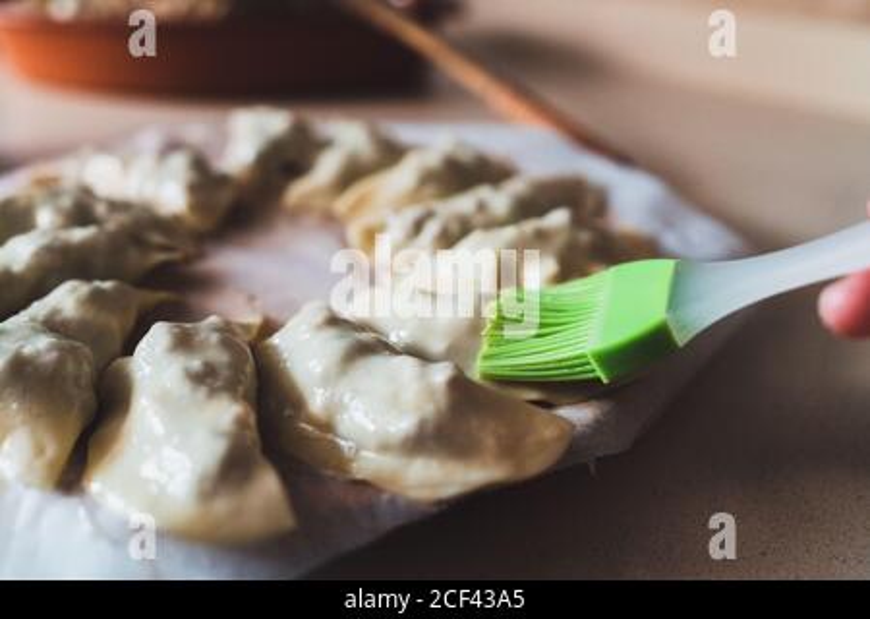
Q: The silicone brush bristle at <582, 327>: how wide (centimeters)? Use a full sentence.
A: A gripper closing on the silicone brush bristle at <582, 327> needs an opening of about 3.1 cm.
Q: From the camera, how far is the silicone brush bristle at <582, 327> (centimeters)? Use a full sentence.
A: The distance from the camera to the silicone brush bristle at <582, 327> is 51.8 cm.
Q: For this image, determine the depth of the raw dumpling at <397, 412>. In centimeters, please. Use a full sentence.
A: The camera sees the raw dumpling at <397, 412> at a depth of 48.8 cm.
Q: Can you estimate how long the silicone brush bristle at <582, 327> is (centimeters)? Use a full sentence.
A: Tip to tip, the silicone brush bristle at <582, 327> measures about 6.1 cm.
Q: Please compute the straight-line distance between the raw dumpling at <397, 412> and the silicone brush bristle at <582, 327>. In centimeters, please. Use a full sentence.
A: The 3D distance between the raw dumpling at <397, 412> and the silicone brush bristle at <582, 327> comes to 6.9 cm.
